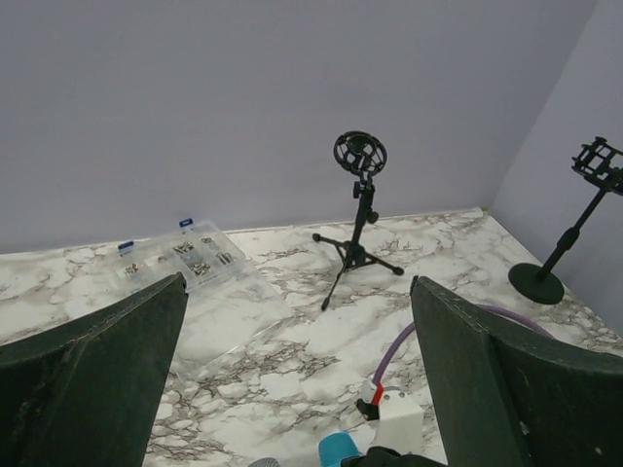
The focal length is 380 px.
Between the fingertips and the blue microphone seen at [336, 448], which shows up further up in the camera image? the fingertips
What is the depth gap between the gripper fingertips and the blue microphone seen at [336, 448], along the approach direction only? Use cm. about 1.2 centimeters
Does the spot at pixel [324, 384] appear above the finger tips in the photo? no
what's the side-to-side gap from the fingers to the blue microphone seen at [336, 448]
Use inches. right 1.2 inches
